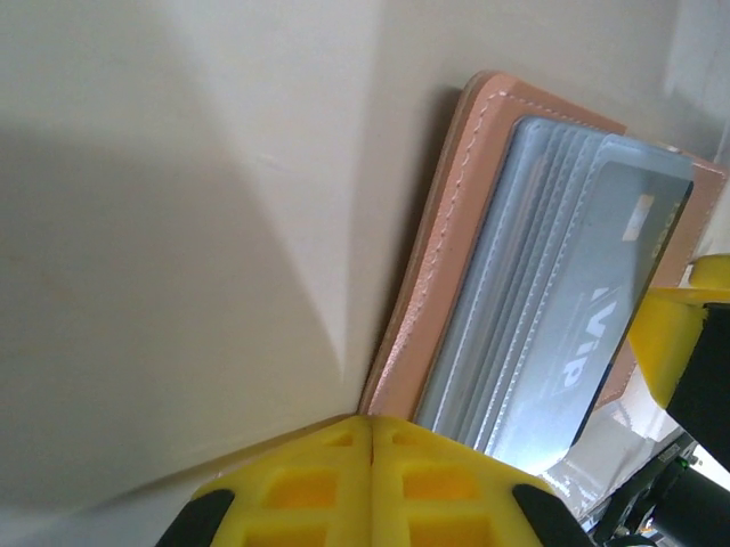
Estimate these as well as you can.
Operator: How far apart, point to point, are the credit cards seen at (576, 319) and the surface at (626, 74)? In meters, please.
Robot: around 0.058 m
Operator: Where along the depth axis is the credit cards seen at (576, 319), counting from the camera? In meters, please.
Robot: around 0.107 m
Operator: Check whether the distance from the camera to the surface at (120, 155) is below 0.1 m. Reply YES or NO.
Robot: YES
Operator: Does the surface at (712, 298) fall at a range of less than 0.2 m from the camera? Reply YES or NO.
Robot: YES
